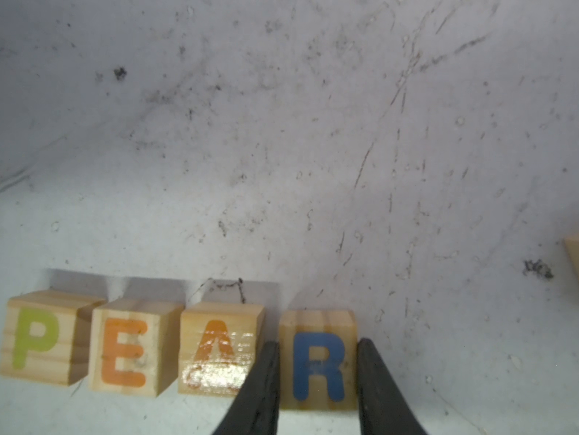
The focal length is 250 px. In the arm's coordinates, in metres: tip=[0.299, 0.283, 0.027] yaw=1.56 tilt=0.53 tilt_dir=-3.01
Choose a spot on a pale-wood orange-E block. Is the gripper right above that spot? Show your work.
Pale-wood orange-E block: pixel (136, 326)
Going straight down, the gripper lands at: (317, 354)
Gap right in the picture ≈ -0.070 m
Gap up in the picture ≈ 0.009 m
Picture right, in the arm's axes = (cos(yaw), sin(yaw)) = (cos(1.56), sin(1.56)) = (0.011, 1.000)
Picture up, in the arm's axes = (-sin(yaw), cos(yaw)) = (-1.000, 0.011)
Move = gap right · picture right + gap up · picture up = -0.070 · (0.011, 1.000) + 0.009 · (-1.000, 0.011) = (-0.010, -0.070) m
Goal = tip + move = (0.299, 0.283) + (-0.010, -0.070) = (0.289, 0.213) m
Length of the move = √((-0.010)² + (-0.070)²) = 0.071 m
Lined up (within 0.02 m)? 0.071 ≥ 0.02, so no
